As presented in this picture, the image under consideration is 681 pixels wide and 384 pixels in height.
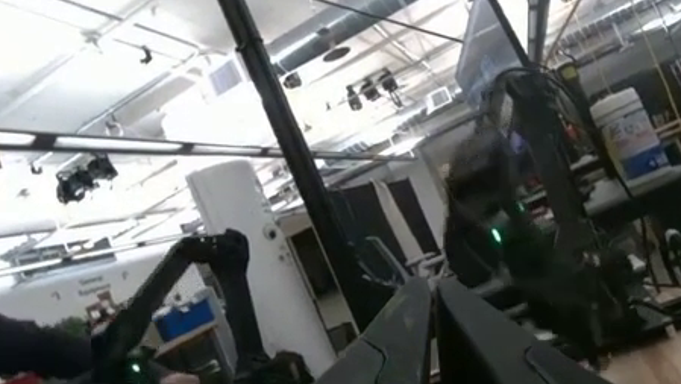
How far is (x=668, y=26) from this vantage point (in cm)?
447.0

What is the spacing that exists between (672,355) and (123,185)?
5.116 meters

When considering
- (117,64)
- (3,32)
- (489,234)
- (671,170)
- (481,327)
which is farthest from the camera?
(117,64)

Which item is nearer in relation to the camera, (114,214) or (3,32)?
(3,32)

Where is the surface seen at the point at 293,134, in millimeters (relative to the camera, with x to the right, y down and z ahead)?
(-75, -94, 821)

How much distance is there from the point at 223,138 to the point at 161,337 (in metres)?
1.784

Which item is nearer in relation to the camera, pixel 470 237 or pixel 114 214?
pixel 470 237

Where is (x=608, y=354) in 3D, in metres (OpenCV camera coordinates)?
(0.379, 0.229, 0.656)

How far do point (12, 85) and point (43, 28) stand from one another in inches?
21.42

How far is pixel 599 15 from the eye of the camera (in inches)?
180.70

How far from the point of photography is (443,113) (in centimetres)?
503.5

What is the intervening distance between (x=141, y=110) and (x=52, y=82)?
2.723 feet

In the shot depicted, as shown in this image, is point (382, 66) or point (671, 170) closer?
point (671, 170)

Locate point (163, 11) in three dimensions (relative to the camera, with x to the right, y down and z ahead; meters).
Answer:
(-1.190, -1.218, 3.476)

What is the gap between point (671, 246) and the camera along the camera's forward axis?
1.394 m

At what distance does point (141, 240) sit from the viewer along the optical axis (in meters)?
5.100

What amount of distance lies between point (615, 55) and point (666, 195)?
4294mm

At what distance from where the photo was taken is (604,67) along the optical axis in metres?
4.647

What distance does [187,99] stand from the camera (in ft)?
14.387

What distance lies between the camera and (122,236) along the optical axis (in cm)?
508.6

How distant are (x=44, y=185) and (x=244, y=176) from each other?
189.9 cm

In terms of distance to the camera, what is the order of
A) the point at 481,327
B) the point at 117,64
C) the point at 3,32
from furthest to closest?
the point at 117,64 > the point at 3,32 > the point at 481,327

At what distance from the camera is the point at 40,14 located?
3.053 metres
